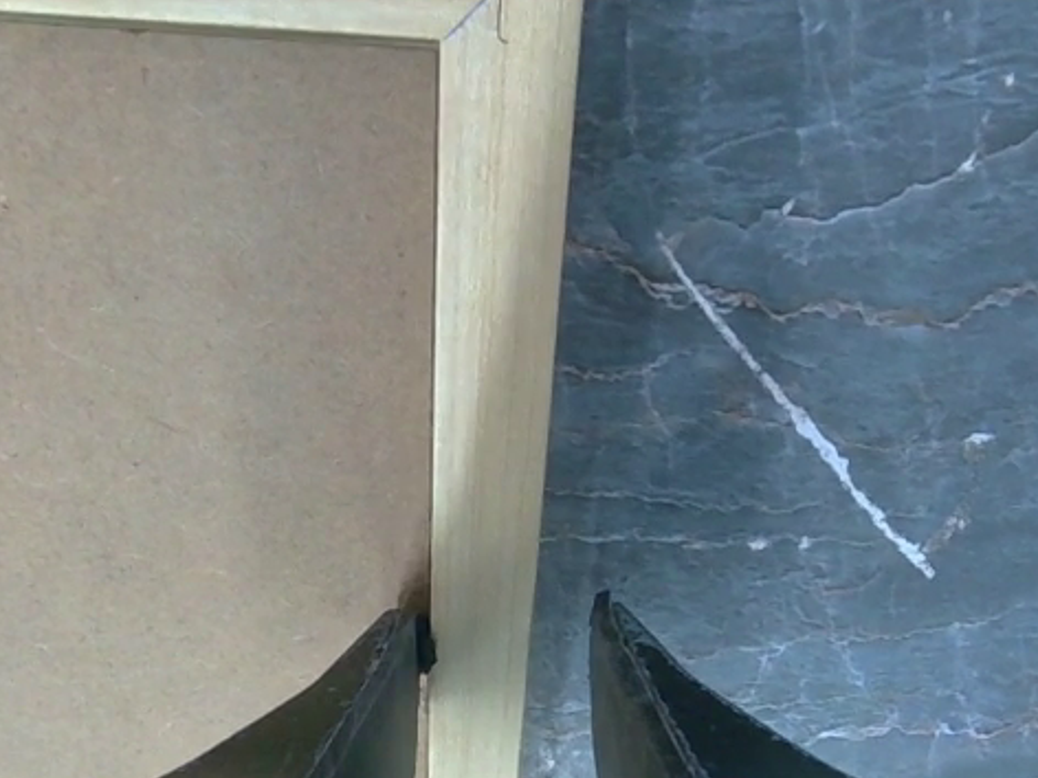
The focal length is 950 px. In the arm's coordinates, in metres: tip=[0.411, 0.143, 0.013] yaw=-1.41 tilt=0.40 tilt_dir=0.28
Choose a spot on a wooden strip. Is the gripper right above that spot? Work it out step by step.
Wooden strip: pixel (509, 78)
Going straight down, the gripper lands at: (505, 612)
Gap right in the image ≈ 0.002 m
Gap up in the image ≈ 0.079 m
Image right, in the arm's axes = (cos(yaw), sin(yaw)) = (cos(-1.41), sin(-1.41)) = (0.160, -0.987)
Image up, in the arm's axes = (-sin(yaw), cos(yaw)) = (0.987, 0.160)
Move = gap right * image right + gap up * image up = 0.002 * (0.160, -0.987) + 0.079 * (0.987, 0.160) = (0.078, 0.011) m
Target = tip + move = (0.411, 0.143) + (0.078, 0.011) = (0.489, 0.154) m
Distance to move = sqrt(0.078^2 + 0.011^2) = 0.079 m
Lined up (within 0.02 m)? 0.079 >= 0.02, so no
